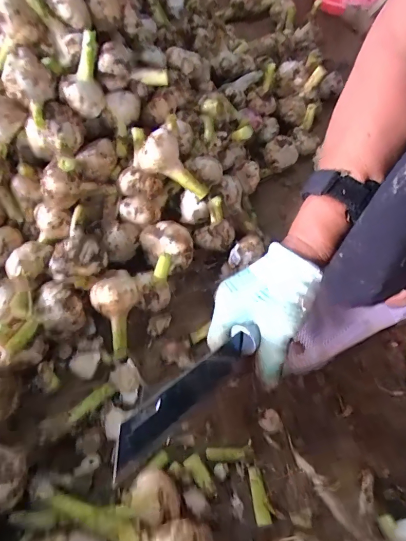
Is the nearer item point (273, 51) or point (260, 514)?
point (260, 514)

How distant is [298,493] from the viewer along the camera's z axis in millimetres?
335

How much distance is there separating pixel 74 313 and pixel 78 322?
0.012 metres

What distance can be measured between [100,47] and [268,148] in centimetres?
26.3

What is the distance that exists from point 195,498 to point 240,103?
0.551 m

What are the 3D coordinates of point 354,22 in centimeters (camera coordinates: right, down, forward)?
(35.4, -57.8, 85.7)

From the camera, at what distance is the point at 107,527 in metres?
0.287

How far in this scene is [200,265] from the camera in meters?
0.470

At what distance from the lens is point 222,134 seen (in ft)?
1.635

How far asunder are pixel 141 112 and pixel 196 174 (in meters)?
0.111

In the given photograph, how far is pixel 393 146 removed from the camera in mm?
278

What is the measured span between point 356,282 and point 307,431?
20.0 centimetres

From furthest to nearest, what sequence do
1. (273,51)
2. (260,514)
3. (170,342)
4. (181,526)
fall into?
(273,51), (170,342), (260,514), (181,526)

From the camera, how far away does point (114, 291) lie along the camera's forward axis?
0.367 metres

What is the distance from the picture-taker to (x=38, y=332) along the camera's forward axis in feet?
1.222

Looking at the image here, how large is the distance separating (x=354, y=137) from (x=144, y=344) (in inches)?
11.53

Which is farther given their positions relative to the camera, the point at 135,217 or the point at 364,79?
the point at 135,217

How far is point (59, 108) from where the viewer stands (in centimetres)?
40.0

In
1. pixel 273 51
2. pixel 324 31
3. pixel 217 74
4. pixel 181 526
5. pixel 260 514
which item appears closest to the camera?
pixel 181 526

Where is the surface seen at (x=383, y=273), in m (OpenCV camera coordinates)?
(0.117, 0.002, 0.239)

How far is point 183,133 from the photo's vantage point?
0.439 m

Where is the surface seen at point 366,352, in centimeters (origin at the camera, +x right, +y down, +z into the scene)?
(18.9, 9.5, 42.5)

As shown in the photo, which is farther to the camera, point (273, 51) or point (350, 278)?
point (273, 51)
